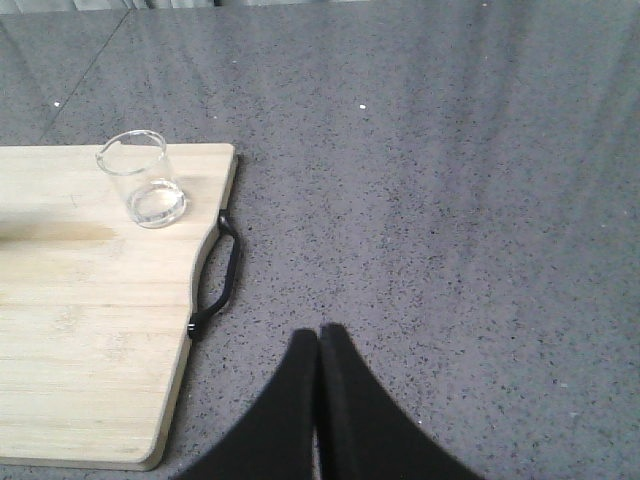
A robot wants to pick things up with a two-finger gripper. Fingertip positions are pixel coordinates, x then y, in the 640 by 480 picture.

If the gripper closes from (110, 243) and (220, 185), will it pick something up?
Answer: No

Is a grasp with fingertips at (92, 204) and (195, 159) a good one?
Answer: Yes

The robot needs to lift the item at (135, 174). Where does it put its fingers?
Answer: [[97, 196], [189, 163]]

